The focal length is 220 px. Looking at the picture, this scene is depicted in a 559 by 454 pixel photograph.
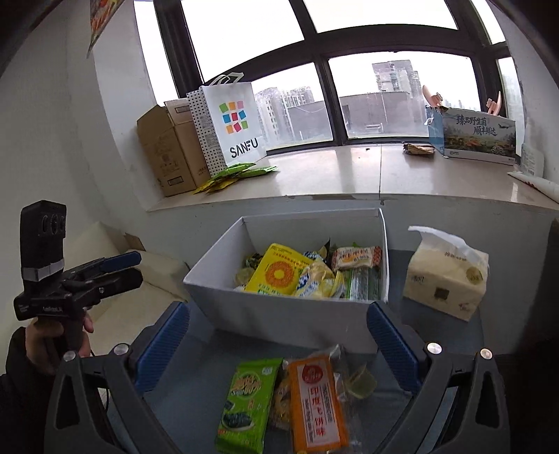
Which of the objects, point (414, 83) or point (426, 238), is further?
point (414, 83)

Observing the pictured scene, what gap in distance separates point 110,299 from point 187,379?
109.2cm

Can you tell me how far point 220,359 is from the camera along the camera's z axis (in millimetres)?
306

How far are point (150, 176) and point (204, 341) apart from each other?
802mm

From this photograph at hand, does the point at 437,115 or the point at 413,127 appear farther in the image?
the point at 413,127

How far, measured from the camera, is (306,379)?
0.22m

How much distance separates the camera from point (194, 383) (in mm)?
274

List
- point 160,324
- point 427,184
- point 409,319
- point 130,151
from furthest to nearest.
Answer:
point 130,151 > point 427,184 > point 409,319 > point 160,324

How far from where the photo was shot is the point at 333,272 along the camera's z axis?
323 mm

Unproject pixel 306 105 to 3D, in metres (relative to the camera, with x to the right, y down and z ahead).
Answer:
(0.140, -0.610, 0.823)

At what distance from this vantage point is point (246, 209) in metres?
0.54

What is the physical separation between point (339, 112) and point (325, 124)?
3.78 inches

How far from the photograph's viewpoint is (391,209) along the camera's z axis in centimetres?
37.0

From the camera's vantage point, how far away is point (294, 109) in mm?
859

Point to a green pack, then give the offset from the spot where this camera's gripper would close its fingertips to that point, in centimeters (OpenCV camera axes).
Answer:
(248,402), offset (-3.5, 16.7, 8.6)

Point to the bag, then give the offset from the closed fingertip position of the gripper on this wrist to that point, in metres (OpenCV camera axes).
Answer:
[232,122], offset (-0.181, -0.535, 0.664)

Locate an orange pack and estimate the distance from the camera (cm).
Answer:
[314,402], 18.8 cm

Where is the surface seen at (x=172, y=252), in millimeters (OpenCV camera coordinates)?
(-471, 50, 899)

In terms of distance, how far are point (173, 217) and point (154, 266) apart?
0.34 metres

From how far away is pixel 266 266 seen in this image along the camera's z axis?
36.7 cm

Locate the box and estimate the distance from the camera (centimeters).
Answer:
(290,321), 26.0 centimeters
